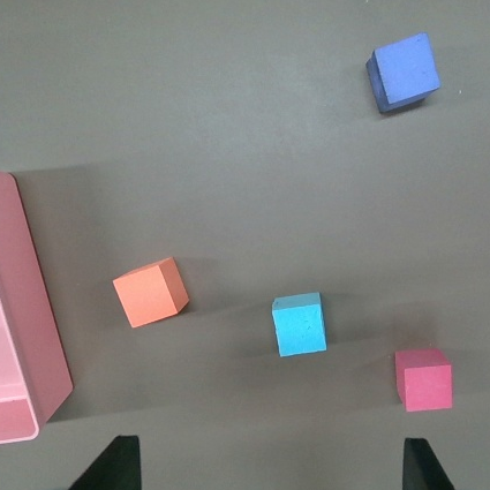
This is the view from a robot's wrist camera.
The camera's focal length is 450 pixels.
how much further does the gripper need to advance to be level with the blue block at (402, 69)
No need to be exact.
approximately 33 cm
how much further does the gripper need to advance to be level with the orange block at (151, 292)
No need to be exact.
approximately 36 cm
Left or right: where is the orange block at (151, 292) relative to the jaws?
left
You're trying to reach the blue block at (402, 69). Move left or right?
right
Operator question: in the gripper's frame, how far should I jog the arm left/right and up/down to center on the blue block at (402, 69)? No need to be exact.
right by 12 cm, up by 26 cm
